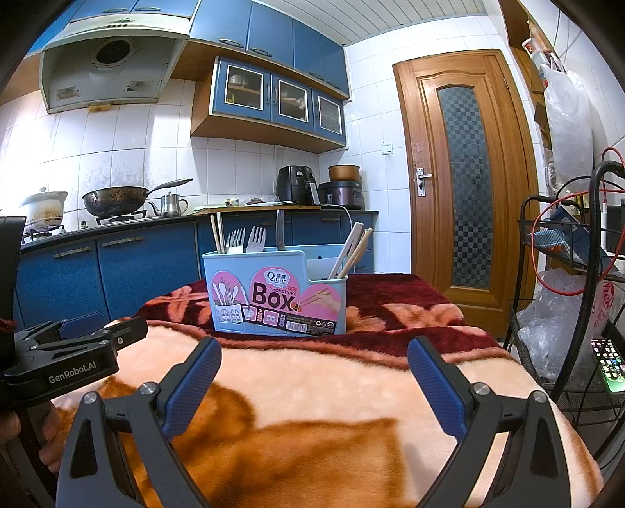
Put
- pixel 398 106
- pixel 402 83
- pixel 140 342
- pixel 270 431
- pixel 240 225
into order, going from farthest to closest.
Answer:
pixel 398 106 → pixel 402 83 → pixel 240 225 → pixel 140 342 → pixel 270 431

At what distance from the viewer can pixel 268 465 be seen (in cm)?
10.9

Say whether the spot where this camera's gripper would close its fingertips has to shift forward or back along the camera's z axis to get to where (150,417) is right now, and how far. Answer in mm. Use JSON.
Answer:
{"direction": "back", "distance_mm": 80}

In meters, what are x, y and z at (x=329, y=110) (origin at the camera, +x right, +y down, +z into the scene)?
(0.119, -1.185, 1.477)

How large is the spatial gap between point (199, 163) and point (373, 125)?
122.0 cm

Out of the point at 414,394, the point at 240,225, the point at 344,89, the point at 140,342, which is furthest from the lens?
the point at 344,89

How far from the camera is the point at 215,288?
0.987 feet

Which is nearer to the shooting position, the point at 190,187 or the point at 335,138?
the point at 190,187

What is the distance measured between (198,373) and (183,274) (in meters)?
0.804

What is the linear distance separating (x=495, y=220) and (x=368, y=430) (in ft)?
4.672

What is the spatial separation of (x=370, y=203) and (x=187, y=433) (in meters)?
1.724

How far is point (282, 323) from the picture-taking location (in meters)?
0.293

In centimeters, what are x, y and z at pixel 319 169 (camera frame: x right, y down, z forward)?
(5.1, -85.4, 189.3)

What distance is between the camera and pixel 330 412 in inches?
6.28

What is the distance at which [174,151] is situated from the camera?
3.488ft

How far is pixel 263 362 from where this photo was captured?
0.761 feet

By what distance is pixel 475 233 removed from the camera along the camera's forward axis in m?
1.155

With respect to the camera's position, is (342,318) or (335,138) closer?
(342,318)

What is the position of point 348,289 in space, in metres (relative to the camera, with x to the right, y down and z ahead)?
(0.070, 0.036, 0.476)

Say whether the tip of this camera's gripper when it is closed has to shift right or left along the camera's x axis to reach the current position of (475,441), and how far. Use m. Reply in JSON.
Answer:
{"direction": "right", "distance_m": 0.042}

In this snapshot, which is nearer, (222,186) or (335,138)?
(222,186)

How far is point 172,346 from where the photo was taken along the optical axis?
253mm

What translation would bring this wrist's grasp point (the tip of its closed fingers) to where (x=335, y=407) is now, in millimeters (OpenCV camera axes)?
(16, 69, 36)

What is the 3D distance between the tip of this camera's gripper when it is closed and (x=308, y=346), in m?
0.142

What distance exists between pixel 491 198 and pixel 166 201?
5.813ft

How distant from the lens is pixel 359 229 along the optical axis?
283 mm

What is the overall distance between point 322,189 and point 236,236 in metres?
1.351
